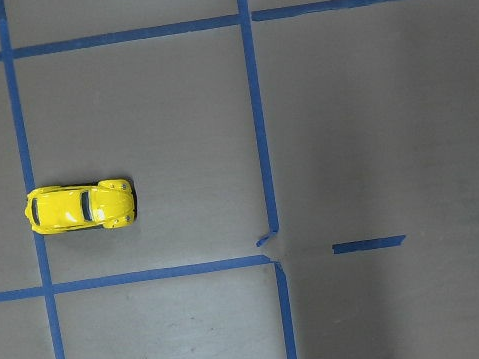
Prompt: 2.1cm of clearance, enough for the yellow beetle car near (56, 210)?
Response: No

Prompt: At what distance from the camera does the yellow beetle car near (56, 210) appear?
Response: 44.9cm from the camera.

